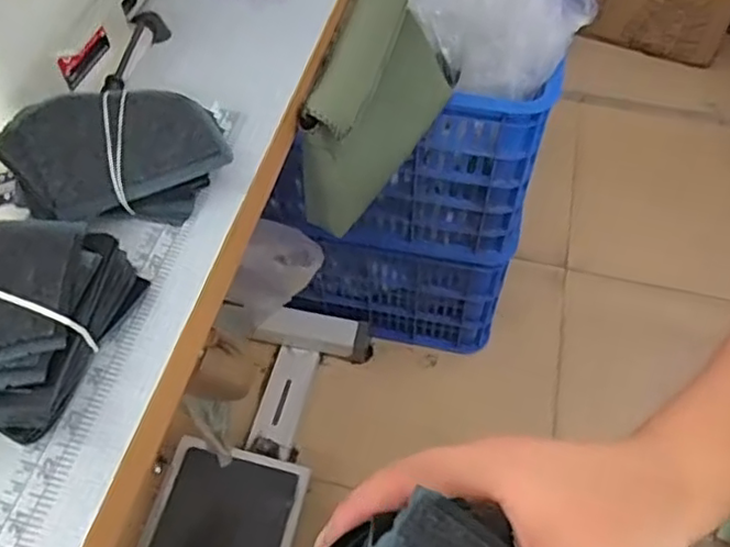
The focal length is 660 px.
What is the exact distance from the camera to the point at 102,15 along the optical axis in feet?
1.620

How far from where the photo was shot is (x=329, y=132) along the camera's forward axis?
0.505 metres

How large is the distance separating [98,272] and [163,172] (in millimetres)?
76

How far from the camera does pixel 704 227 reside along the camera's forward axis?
1568mm

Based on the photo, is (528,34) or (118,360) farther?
(528,34)

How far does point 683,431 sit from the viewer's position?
0.292 meters

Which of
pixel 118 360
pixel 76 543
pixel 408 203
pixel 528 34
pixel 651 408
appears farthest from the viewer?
pixel 651 408

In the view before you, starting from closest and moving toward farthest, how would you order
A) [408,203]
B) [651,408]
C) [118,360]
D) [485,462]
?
[485,462], [118,360], [408,203], [651,408]

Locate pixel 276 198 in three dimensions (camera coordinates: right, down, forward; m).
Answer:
(-0.123, -0.111, 0.951)

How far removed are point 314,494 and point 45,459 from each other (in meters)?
0.761

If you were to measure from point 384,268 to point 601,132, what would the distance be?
2.812 ft

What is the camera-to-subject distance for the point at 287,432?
110.6cm

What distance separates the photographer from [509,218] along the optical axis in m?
0.873

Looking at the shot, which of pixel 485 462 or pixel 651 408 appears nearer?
pixel 485 462

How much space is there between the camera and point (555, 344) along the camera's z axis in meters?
1.234

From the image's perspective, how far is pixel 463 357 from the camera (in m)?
1.192

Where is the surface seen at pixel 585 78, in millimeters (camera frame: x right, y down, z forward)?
(578, -510, 1656)

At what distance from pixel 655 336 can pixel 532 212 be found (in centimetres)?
50.2

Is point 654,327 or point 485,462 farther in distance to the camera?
point 654,327

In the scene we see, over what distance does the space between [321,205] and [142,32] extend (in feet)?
0.679

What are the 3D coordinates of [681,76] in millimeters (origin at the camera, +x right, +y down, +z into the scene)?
(805, -503, 1598)

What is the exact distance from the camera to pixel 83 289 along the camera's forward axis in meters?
0.354

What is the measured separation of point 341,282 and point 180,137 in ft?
2.231
